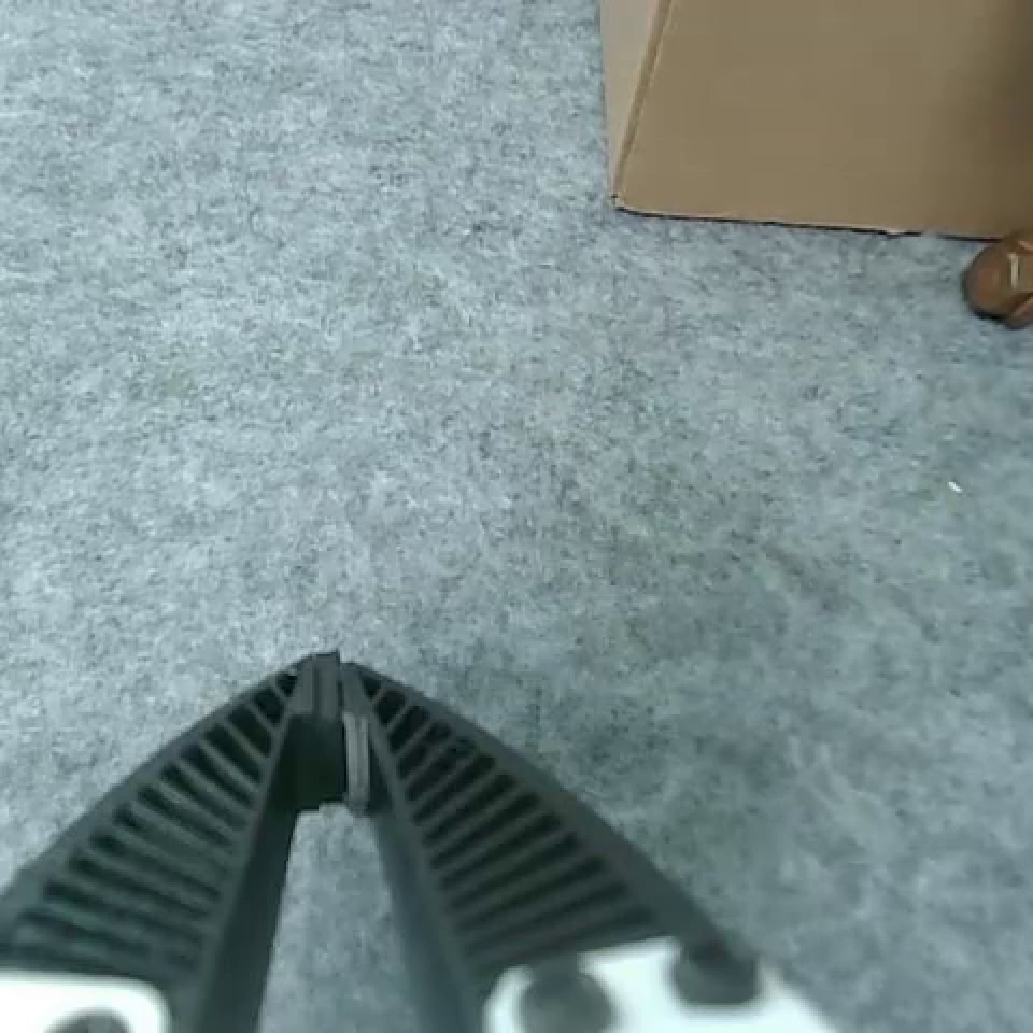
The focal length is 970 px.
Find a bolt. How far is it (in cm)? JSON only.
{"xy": [1019, 278], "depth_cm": 21.1}
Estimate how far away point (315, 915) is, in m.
0.160
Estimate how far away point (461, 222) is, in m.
0.236
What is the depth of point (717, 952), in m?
0.078
